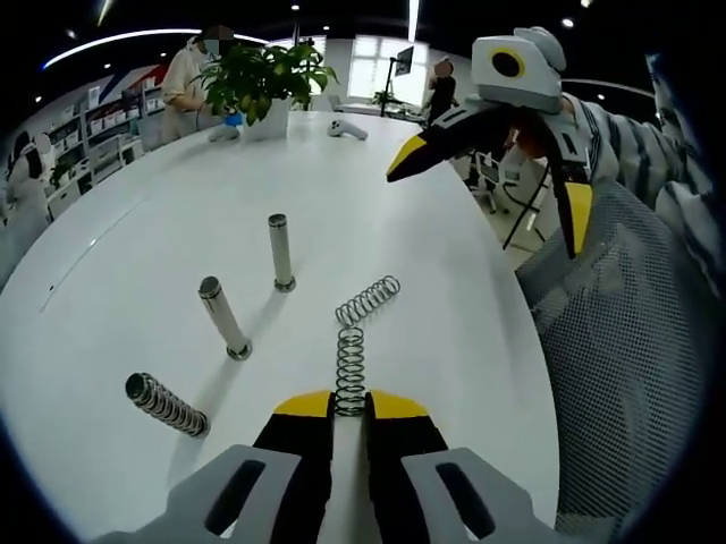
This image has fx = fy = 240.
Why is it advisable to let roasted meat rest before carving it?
Resting helps the meat retain more of its juices when it is carved.

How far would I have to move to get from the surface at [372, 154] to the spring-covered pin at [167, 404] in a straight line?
Roughly 564 mm in a straight line.

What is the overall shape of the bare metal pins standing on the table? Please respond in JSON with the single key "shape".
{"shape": "cylindrical"}

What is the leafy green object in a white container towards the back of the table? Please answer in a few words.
A potted plant

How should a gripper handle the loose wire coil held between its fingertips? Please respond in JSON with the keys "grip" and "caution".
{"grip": "Hold it gently from opposite sides", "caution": "Avoid squeezing hard, as the coil could deform or slip out"}

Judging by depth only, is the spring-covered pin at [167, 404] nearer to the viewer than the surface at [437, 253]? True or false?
true

